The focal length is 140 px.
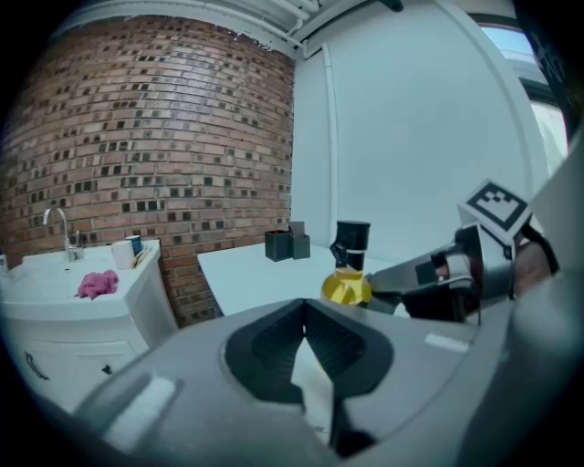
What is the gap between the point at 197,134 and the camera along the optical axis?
534 mm

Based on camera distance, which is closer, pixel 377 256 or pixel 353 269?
pixel 353 269

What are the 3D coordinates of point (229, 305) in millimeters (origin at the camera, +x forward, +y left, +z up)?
(278, 158, -172)

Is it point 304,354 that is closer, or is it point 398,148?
point 304,354

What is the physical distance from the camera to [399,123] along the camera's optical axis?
17.12 inches

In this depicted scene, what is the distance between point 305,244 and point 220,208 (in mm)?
504

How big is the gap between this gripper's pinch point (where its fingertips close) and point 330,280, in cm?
3.7

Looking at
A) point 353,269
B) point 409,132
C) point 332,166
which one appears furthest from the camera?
point 332,166

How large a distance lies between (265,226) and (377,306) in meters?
0.835

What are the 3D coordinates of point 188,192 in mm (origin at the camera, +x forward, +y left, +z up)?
(571, 546, 193)

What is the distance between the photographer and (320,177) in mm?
785

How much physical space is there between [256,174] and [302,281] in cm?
69.8

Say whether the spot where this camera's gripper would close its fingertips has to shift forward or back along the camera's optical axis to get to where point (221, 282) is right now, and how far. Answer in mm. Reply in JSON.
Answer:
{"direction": "forward", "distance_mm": 261}

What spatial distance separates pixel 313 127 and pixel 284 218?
663 millimetres

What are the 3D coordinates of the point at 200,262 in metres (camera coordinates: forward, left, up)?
(0.492, 0.401, -0.128)

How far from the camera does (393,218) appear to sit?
0.527m

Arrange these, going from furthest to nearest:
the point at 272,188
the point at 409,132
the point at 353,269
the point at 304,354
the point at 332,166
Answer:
the point at 272,188, the point at 332,166, the point at 409,132, the point at 304,354, the point at 353,269

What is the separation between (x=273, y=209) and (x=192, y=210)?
19.49 inches

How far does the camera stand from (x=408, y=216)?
48.1 cm

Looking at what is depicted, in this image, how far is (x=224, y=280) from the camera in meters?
0.382

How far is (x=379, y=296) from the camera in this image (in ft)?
0.438

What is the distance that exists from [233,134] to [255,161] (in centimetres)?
21.3

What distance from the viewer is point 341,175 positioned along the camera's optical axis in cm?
68.7

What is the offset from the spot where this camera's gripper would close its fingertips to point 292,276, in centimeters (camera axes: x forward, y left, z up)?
(32.2, 2.4, -9.4)

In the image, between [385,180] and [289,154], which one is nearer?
[385,180]

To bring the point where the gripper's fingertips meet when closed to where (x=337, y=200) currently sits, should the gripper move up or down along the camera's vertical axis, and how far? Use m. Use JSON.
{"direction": "up", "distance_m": 0.219}

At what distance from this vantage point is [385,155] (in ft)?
1.685
